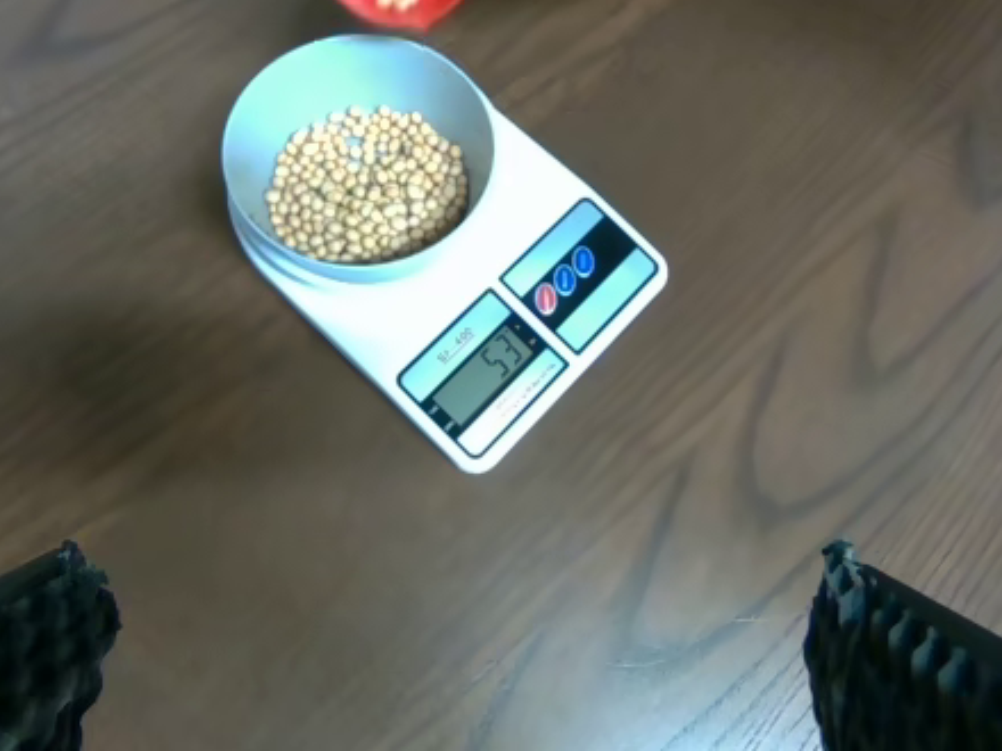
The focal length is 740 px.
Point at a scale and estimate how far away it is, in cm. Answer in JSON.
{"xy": [477, 322], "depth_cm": 36.6}
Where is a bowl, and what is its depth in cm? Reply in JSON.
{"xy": [360, 69], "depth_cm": 36.0}
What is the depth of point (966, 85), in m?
0.45
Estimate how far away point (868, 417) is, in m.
0.38
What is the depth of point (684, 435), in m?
0.37
